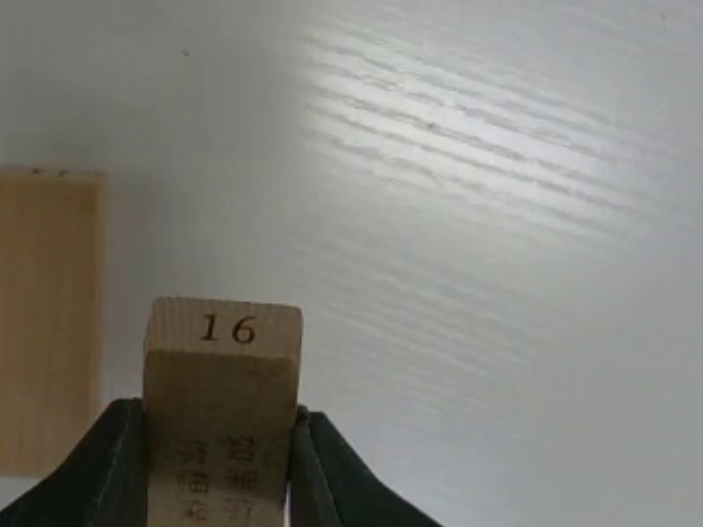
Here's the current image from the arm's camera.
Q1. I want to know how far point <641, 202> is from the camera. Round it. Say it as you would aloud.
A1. Twenty-one centimetres.

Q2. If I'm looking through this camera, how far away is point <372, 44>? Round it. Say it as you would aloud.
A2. Twenty centimetres.

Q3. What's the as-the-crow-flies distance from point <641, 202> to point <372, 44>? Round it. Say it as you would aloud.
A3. Seven centimetres.

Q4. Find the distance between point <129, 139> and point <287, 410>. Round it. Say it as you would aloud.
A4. Nine centimetres.

